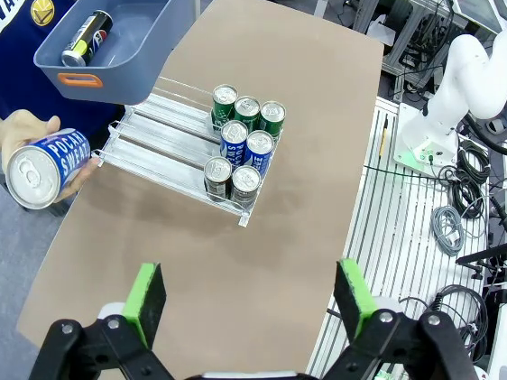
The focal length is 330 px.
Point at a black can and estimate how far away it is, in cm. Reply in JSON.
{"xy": [78, 54], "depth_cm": 46.4}
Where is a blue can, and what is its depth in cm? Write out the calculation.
Pixel: (234, 131)
Edge pixels: (221, 142), (244, 145)
Size in the image = √((244 - 221)² + (145 - 142)²) = 23 px
Real size ≈ 4.4 cm
Depth = focal length × real size / size in the image = 330 × 4.4 / 23 = 63.1 cm
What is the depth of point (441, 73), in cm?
205.6
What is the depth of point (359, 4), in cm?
225.4
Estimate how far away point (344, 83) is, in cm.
88.2
